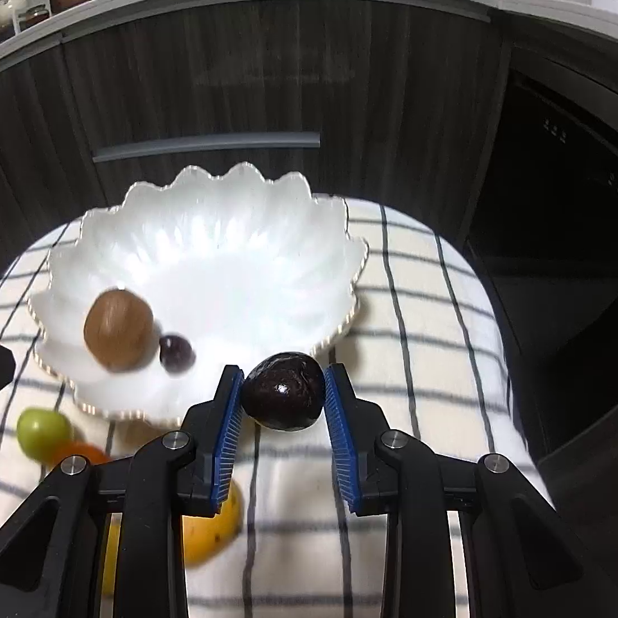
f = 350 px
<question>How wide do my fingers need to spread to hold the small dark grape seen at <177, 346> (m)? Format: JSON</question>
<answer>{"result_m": 0.028}</answer>
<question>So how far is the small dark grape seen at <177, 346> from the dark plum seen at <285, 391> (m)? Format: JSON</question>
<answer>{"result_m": 0.168}</answer>
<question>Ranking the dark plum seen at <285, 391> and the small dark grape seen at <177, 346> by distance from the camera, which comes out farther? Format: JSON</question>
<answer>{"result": "small dark grape"}</answer>
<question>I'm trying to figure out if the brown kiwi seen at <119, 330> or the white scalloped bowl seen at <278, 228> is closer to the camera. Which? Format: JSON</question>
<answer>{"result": "brown kiwi"}</answer>
